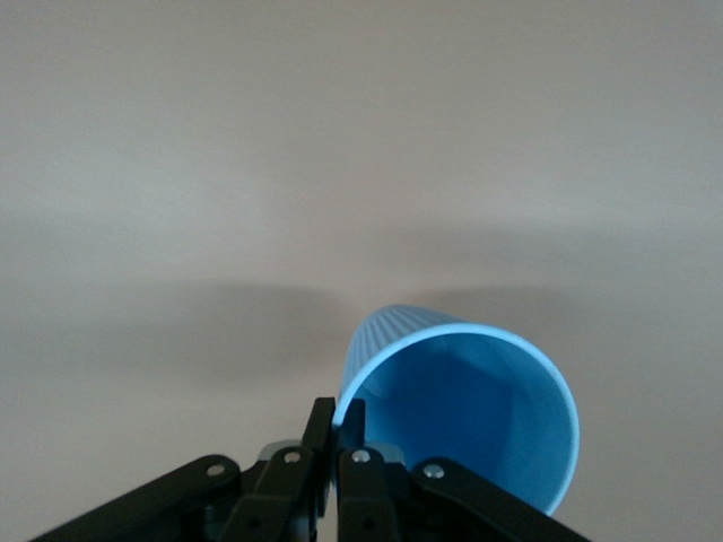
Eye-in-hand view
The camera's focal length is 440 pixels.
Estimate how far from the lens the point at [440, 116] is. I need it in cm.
31.7 cm

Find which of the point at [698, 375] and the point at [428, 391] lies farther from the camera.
The point at [698, 375]

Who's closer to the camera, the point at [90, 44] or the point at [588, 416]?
The point at [90, 44]

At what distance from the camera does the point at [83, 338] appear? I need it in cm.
31.6 cm

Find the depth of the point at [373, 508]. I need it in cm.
9.2 cm

